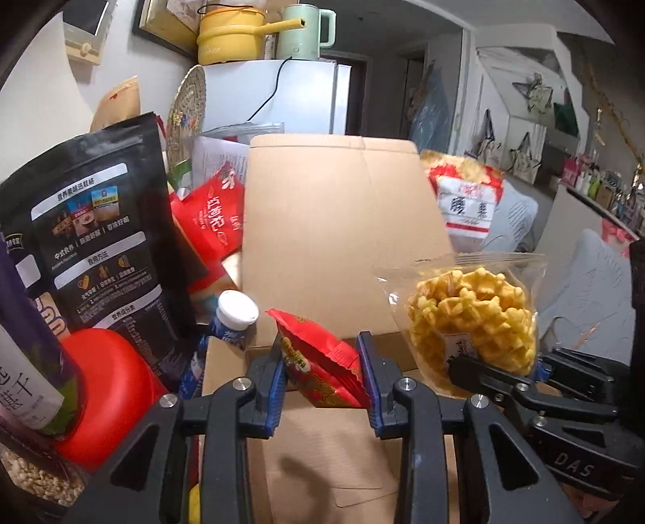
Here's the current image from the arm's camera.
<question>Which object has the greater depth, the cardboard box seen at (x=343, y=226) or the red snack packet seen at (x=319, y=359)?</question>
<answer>the cardboard box</answer>
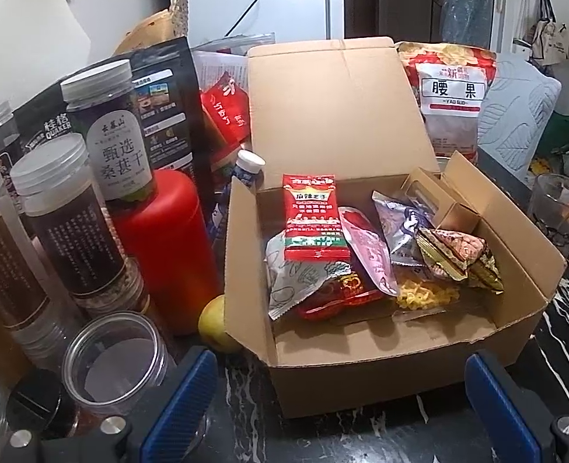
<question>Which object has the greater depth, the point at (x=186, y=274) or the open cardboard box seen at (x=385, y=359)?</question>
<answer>the point at (x=186, y=274)</answer>
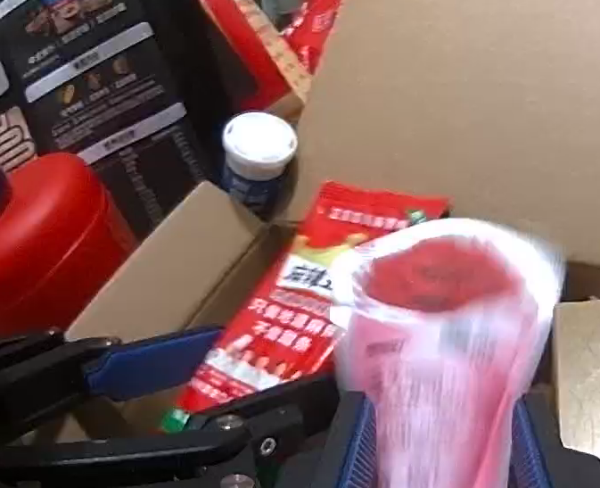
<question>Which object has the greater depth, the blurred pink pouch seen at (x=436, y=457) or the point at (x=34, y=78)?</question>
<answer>the point at (x=34, y=78)</answer>
